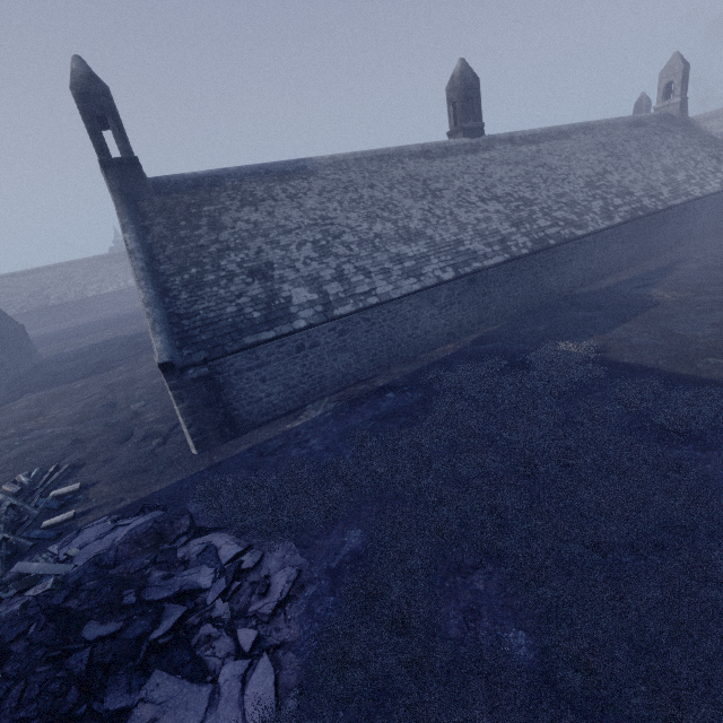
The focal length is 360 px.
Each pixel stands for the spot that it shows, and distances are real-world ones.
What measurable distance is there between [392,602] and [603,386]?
8818 mm

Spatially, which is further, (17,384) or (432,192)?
(17,384)

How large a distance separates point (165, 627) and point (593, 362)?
13359mm

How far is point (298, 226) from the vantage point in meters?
15.1

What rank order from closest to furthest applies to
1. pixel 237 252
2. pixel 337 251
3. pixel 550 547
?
pixel 550 547 < pixel 237 252 < pixel 337 251

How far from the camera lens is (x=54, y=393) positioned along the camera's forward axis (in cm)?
2148

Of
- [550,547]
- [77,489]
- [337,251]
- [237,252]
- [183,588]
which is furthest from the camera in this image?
[337,251]

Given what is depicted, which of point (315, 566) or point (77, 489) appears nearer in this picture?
point (315, 566)

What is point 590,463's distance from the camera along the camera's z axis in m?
7.61

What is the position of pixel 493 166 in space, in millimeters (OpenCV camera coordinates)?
(7657, -11337, 21031)

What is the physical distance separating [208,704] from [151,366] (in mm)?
21424

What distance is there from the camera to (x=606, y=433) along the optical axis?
823cm

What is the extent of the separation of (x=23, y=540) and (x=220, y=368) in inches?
251

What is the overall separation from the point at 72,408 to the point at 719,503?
24090 mm

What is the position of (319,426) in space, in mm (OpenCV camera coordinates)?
(-1384, 2123, 11812)

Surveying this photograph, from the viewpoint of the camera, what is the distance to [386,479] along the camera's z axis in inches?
337

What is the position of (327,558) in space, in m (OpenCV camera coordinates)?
(-0.67, 3.85, 7.07)

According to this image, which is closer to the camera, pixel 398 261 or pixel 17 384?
pixel 398 261

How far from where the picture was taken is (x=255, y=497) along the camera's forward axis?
873cm

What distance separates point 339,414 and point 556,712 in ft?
29.3

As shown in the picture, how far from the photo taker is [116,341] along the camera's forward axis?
3319 cm

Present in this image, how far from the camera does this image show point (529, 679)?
473 cm

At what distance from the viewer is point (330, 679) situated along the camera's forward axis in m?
4.91
